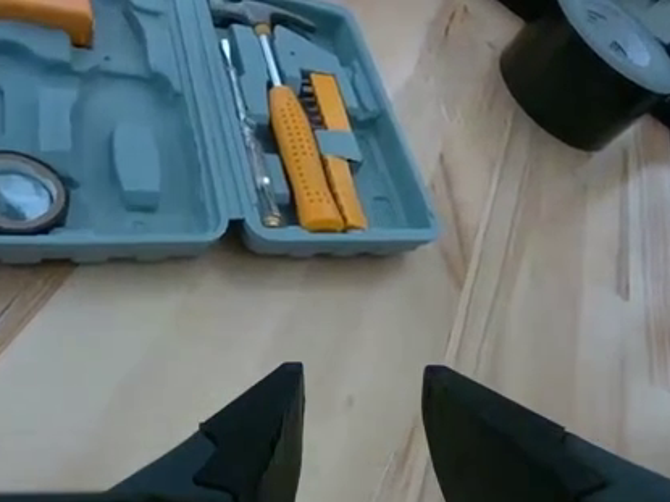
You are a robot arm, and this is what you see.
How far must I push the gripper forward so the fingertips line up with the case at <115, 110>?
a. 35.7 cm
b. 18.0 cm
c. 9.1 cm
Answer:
b
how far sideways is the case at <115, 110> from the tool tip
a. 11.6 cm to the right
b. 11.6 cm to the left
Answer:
b
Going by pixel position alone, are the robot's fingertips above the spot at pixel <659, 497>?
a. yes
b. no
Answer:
a
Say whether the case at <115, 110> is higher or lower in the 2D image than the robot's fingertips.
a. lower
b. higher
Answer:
b
